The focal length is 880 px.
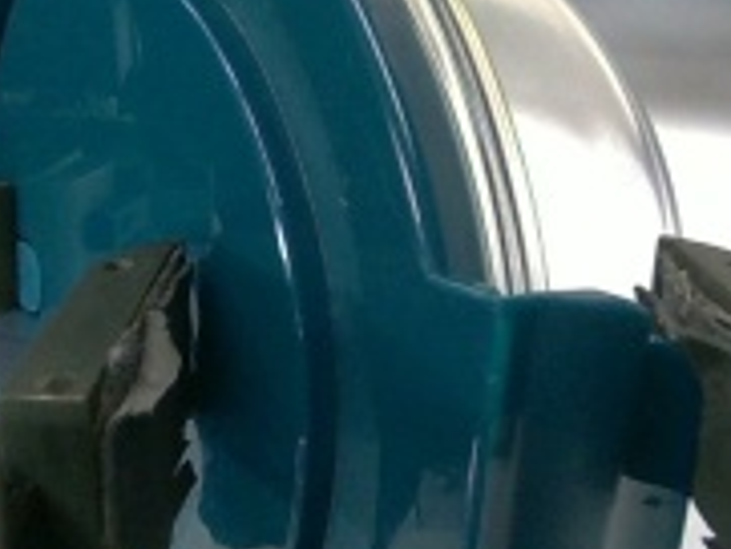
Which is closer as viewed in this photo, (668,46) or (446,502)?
(446,502)

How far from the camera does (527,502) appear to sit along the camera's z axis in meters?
0.067

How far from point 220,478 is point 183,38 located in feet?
0.156

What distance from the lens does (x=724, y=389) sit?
7.8cm

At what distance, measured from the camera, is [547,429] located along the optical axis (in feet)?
0.218

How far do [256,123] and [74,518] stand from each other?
1.51 inches

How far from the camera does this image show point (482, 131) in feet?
0.241

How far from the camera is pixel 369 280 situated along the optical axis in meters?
0.073

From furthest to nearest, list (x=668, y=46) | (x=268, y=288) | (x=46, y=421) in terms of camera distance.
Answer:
(x=668, y=46)
(x=268, y=288)
(x=46, y=421)

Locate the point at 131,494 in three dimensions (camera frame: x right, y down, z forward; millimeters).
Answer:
(-19, 18, 71)

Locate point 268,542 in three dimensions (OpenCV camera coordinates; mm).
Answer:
(-10, 27, 88)

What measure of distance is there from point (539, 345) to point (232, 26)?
46 millimetres

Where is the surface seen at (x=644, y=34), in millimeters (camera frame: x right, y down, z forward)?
(80, -69, 252)

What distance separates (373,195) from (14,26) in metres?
0.102

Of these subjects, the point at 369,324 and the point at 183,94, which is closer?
the point at 369,324

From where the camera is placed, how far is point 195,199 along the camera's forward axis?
0.307ft

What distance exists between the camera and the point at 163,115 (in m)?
0.099

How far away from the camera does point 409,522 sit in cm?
7.3

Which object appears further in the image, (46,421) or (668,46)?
(668,46)

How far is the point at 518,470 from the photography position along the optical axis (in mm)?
66

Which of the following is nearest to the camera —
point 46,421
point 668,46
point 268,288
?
point 46,421
